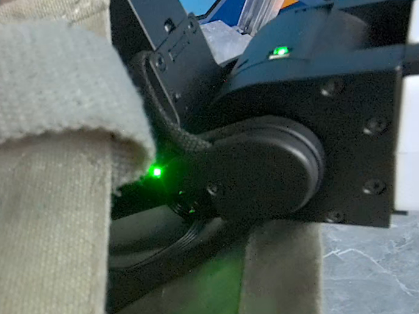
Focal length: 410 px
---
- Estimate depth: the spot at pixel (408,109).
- 152 mm.
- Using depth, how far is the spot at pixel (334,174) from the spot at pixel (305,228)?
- 25 mm.
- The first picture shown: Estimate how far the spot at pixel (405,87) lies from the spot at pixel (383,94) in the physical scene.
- 5 mm.
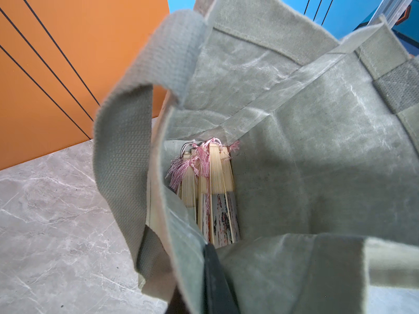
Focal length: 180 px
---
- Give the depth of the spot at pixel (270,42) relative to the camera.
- 159 mm.
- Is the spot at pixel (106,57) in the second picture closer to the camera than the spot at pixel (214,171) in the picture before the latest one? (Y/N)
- N.
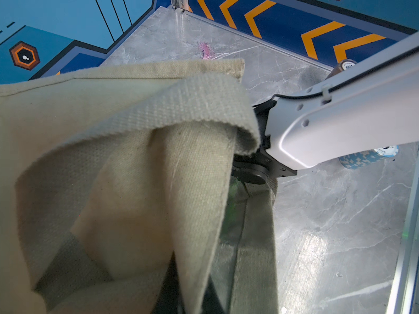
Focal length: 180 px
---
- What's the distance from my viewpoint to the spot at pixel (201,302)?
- 62 mm.
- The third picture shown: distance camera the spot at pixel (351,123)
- 138 mm.
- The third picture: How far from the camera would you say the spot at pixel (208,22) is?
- 515 mm.
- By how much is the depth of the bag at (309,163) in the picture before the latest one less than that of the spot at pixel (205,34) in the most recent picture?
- 235 mm.
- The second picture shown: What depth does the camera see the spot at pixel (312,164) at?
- 253 mm.
